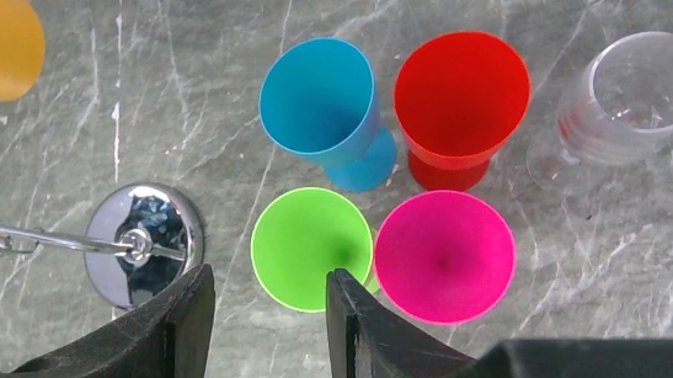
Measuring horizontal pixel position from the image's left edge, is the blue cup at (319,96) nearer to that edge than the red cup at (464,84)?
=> yes
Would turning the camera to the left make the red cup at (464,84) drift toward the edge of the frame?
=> yes
